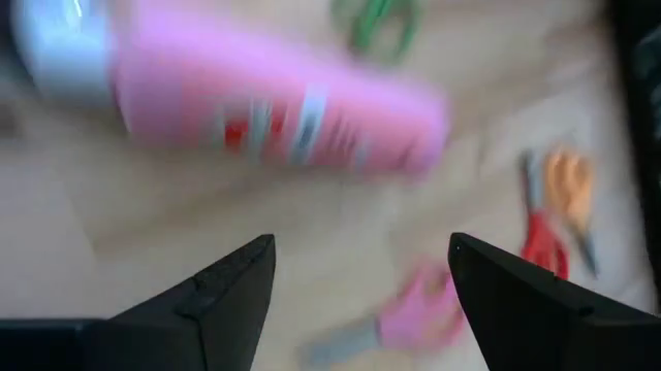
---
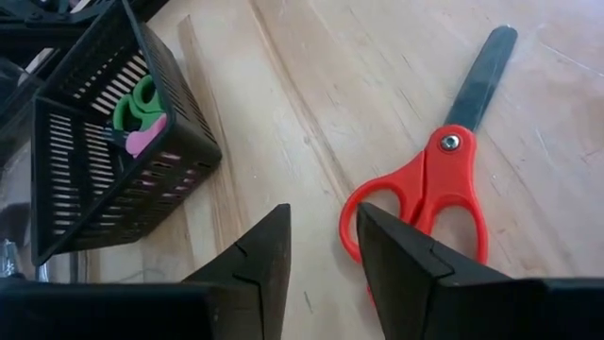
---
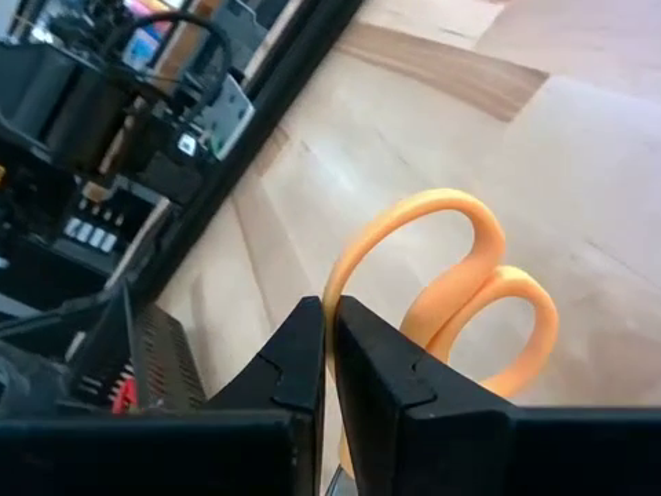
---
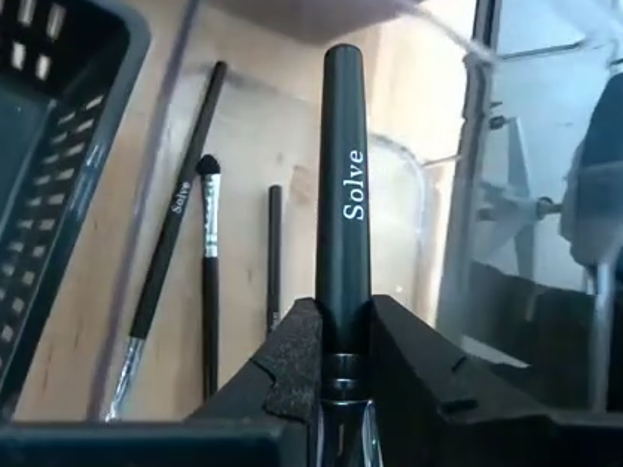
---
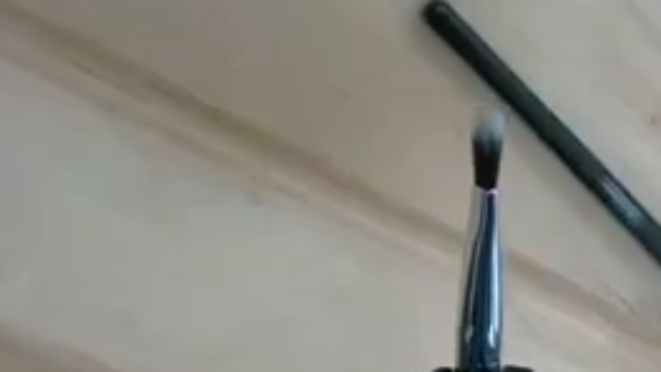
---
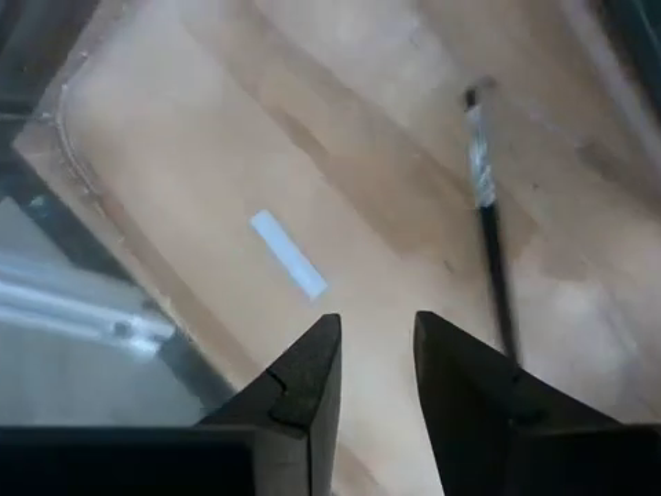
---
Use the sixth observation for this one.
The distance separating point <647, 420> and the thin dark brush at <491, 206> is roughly ninety-five millimetres.
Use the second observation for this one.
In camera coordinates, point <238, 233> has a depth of one hundred sixty-five millimetres.
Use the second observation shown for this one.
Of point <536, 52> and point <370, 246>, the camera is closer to point <370, 246>.
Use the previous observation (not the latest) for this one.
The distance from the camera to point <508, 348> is one hundred seventy-eight millimetres.
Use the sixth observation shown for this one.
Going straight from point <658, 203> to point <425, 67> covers eighty-seven millimetres.
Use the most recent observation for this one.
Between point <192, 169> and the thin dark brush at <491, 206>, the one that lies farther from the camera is point <192, 169>.
